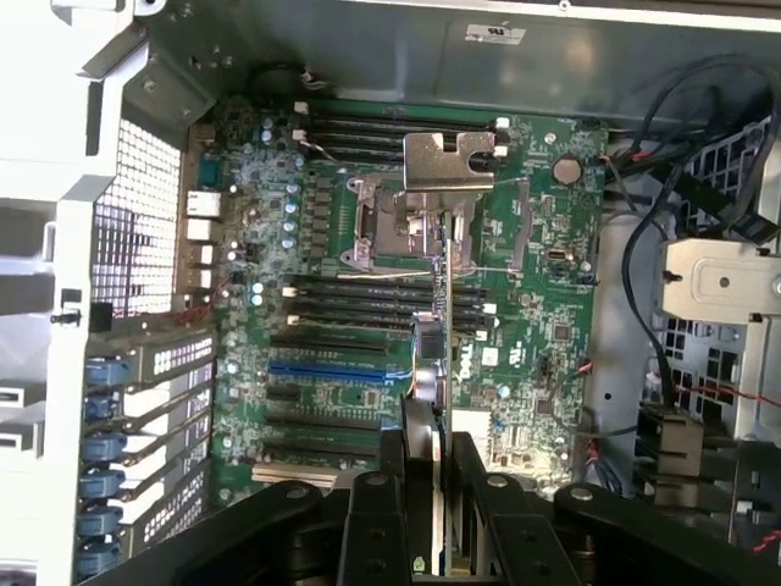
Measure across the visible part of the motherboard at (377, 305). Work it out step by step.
Actual size ≈ 29.0 cm
Edges: (208, 300), (591, 313)
Apparent size = √((591 − 208)² + (313 − 300)²) = 383 px
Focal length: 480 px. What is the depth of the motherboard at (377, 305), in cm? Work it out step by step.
Distance = focal length × actual size ÷ apparent size = 480 × 29.0 ÷ 383 = 36.3 cm
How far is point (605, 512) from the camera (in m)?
0.093
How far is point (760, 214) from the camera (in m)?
0.281
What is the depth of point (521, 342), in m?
0.365
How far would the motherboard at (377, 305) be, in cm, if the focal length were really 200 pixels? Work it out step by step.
Distance = focal length × actual size ÷ apparent size = 200 × 29.0 ÷ 383 = 15.1 cm
